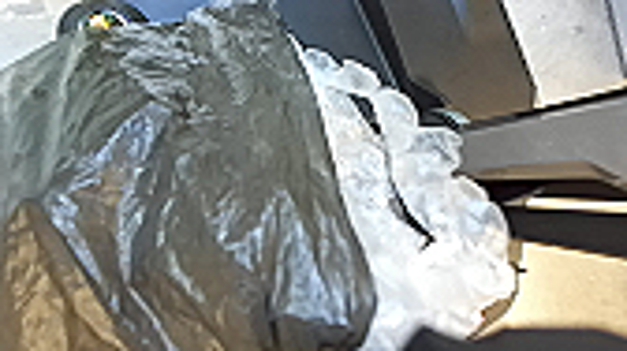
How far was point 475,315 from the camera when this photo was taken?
14.1 cm

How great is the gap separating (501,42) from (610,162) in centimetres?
40.2

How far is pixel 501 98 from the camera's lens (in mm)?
539

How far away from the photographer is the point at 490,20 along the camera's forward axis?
0.49 meters

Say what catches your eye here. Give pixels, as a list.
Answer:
- bag [207, 188]

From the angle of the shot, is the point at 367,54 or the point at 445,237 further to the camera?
the point at 367,54

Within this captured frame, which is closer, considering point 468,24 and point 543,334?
point 543,334

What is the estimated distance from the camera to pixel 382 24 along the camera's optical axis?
505 mm

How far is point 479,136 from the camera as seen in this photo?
0.20 metres

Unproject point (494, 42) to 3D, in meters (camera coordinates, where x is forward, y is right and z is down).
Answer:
(0.504, 0.270, -0.198)

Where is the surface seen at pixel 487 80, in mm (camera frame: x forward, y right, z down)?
(526, 270, -149)

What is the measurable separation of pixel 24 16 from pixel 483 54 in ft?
2.49

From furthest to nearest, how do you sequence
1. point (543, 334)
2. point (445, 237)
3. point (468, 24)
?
point (468, 24), point (445, 237), point (543, 334)

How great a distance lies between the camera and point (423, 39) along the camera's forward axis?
0.50 meters

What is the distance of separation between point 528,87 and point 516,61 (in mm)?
44

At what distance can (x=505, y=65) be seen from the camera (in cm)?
52.0

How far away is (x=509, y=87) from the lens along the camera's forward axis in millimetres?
533

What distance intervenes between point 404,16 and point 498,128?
0.37 metres
